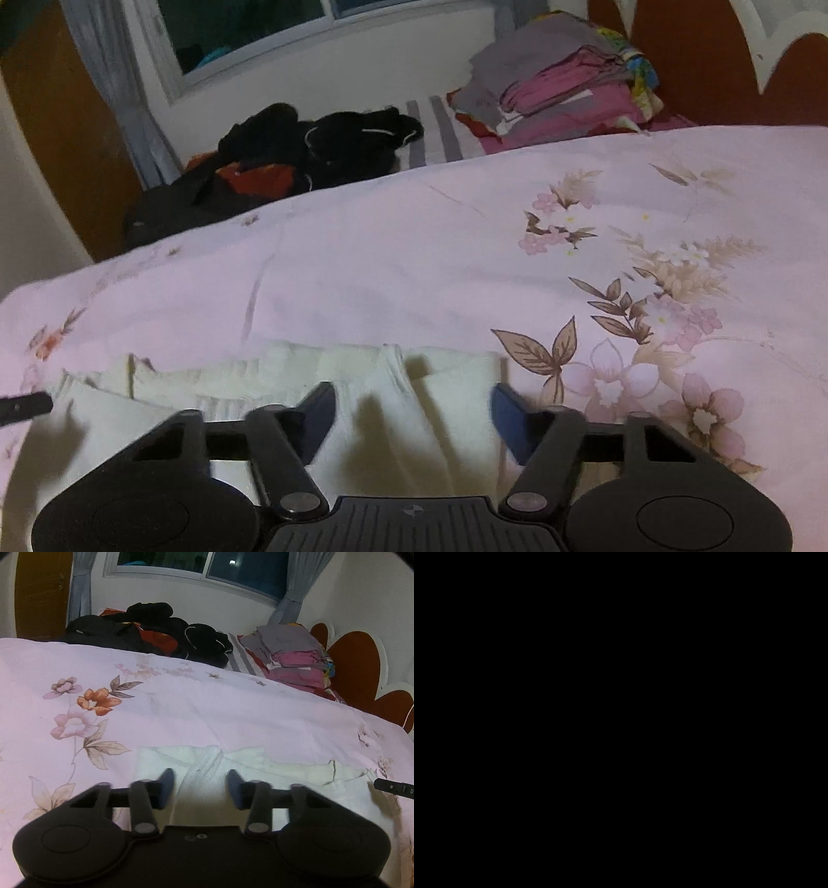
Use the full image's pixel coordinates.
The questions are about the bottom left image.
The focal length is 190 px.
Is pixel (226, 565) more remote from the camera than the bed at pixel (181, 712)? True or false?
true
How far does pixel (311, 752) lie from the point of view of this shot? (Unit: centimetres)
27 cm
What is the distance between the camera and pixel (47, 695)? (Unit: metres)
0.20 m
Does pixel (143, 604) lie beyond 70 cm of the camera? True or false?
true
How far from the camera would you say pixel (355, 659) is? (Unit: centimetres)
105 cm
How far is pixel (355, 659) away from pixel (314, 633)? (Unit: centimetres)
60 cm
